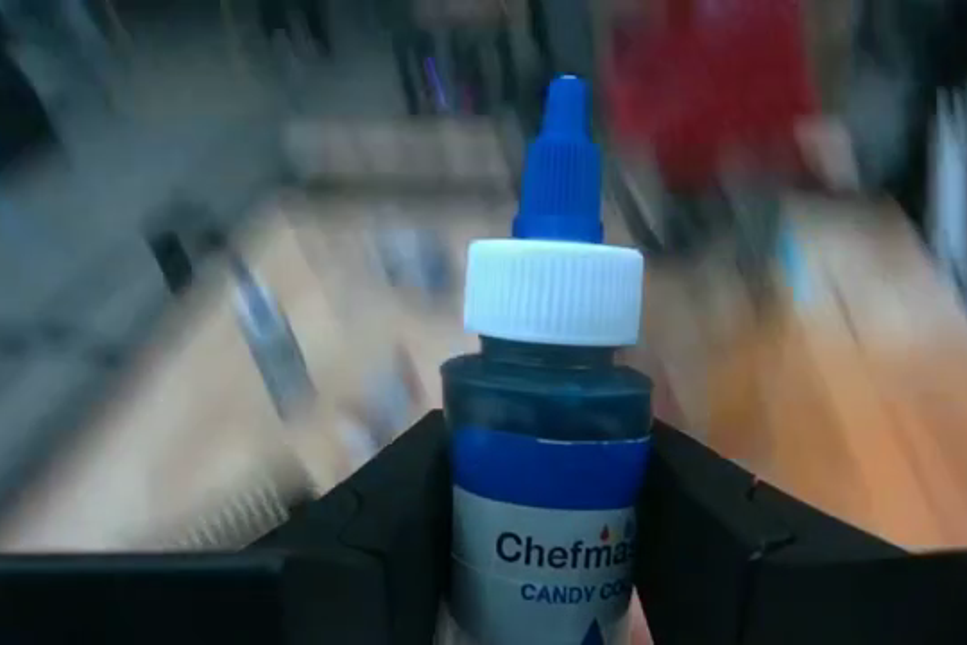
[request] What's the distance from the claw tips to the blue bottle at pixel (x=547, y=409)?
[reply] ~3.6 cm
